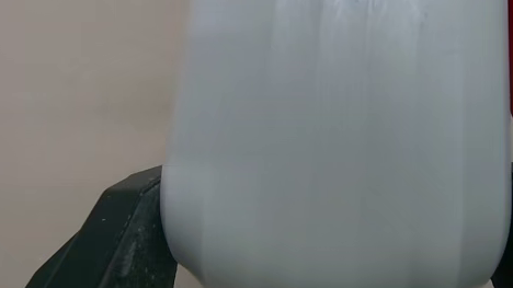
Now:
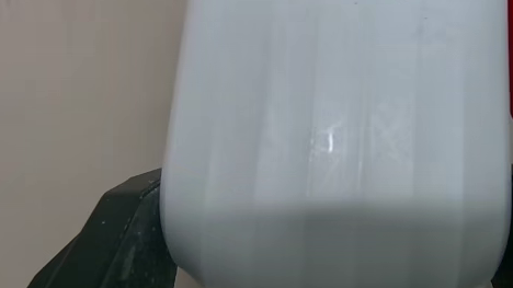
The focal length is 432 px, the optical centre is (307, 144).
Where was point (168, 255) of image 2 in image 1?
on the gripper
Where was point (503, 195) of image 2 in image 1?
on the gripper
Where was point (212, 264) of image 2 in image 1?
moved
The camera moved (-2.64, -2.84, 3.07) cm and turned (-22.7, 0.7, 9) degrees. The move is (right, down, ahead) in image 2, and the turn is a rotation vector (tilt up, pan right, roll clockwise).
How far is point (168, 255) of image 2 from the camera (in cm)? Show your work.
Same point in image 1: it moves with the camera, so can't triangulate
Estimated depth ≈ 8.2 cm
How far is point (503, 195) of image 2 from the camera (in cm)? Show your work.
Same point in image 1: it moves with the camera, so can't triangulate
Estimated depth ≈ 6.9 cm
